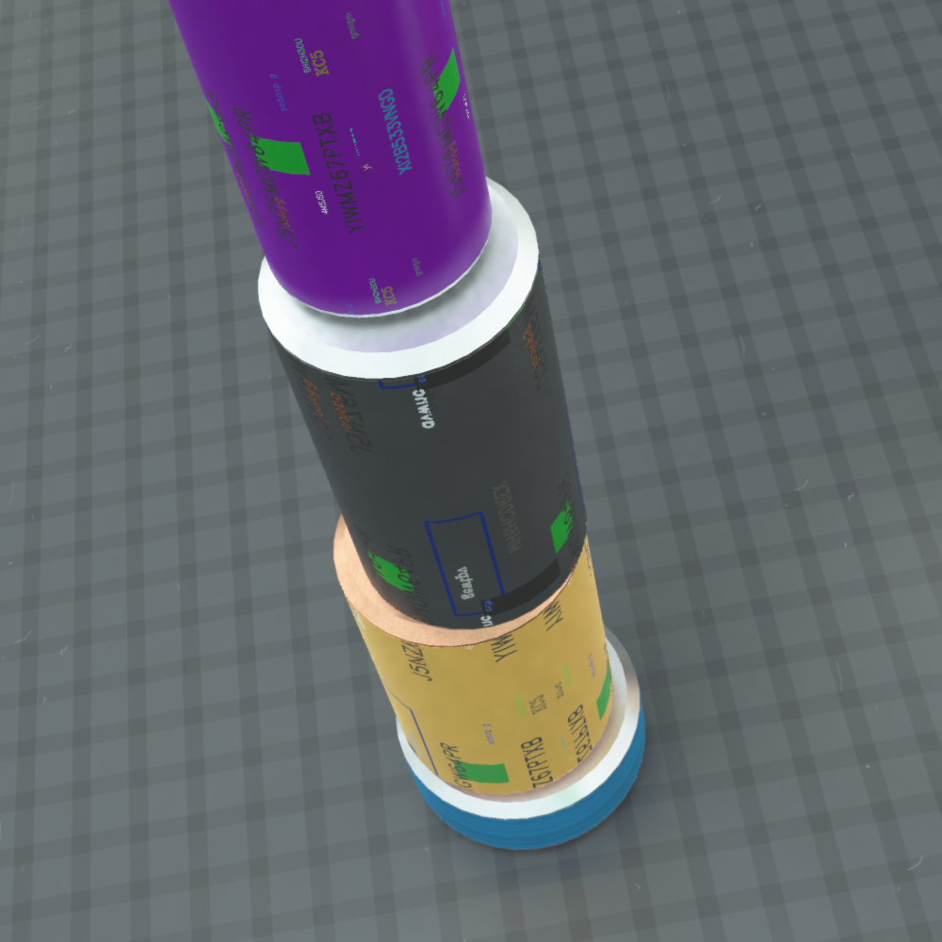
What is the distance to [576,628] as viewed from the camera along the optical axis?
499mm

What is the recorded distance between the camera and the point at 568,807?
55.7 centimetres

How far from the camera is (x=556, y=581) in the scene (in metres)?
0.46

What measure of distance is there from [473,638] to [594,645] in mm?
65

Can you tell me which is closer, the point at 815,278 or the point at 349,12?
the point at 349,12

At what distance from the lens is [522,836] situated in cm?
56.9

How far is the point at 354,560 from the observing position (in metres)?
0.49

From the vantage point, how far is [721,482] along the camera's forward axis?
656mm

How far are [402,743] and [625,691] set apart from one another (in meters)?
0.08

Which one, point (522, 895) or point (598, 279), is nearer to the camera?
point (522, 895)

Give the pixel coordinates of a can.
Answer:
(446, 434)

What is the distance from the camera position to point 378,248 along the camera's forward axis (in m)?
0.35

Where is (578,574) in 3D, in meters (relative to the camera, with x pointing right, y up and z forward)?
(0.031, -0.030, 0.485)

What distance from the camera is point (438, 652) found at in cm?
47.5

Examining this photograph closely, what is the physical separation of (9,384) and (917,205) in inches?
15.86

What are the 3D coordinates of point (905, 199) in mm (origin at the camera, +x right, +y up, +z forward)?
(187, 117, 724)

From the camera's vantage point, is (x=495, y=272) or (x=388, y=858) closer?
(x=495, y=272)

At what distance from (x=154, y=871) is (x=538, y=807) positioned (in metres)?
0.15
